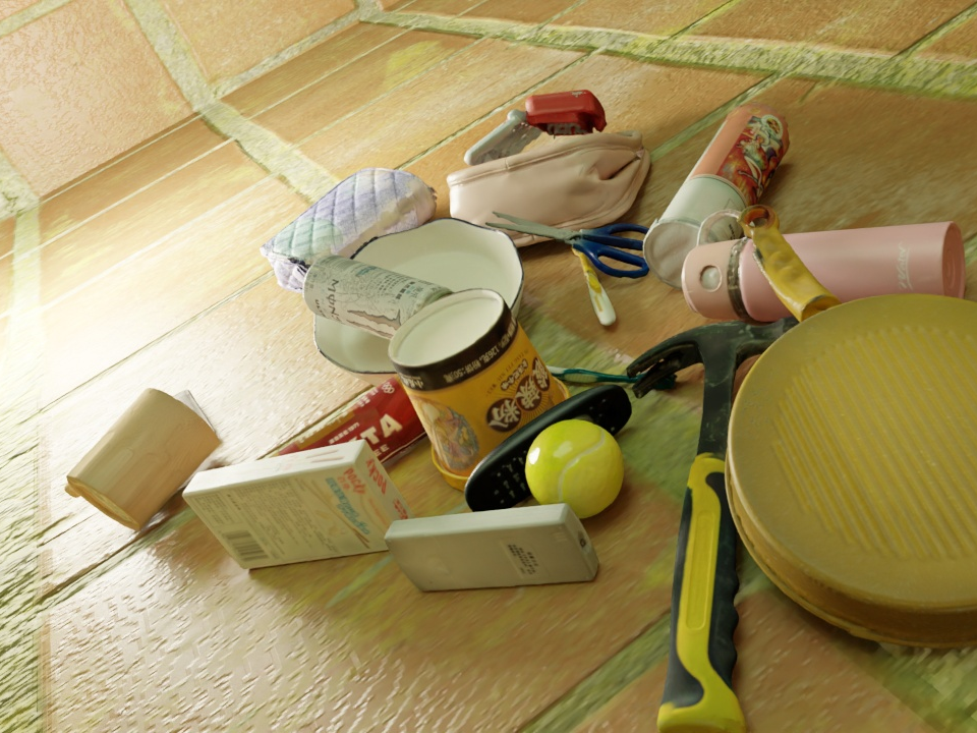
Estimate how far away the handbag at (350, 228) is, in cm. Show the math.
Opposite edges: (270, 264), (423, 181)
Real size across the line of sight ≈ 21.1 cm
Size in pixels = √((423 - 270)² + (264 - 181)²) = 174 px
Focal length ≈ 930 px
Distance from the camera = focal length × real size / size in pixels = 930 × 21.1 / 174 = 112.8 cm
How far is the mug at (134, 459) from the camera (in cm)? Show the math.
Opposite edges: (196, 403), (98, 510)
Real size across the line of sight ≈ 13.4 cm
Size in pixels = √((196 - 98)² + (510 - 403)²) = 145 px
Distance from the camera = focal length × real size / size in pixels = 930 × 13.4 / 145 = 85.9 cm
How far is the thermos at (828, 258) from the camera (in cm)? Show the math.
Opposite edges: (680, 287), (964, 257)
Real size across the line of sight ≈ 21.0 cm
Size in pixels = √((964 - 680)² + (287 - 257)²) = 286 px
Distance from the camera = focal length × real size / size in pixels = 930 × 21.0 / 286 = 68.3 cm
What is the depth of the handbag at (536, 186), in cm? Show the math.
Opposite edges: (449, 194), (648, 172)
Real size across the line of sight ≈ 22.0 cm
Size in pixels = √((648 - 449)² + (194 - 172)²) = 200 px
Distance from the camera = focal length × real size / size in pixels = 930 × 22.0 / 200 = 102.3 cm
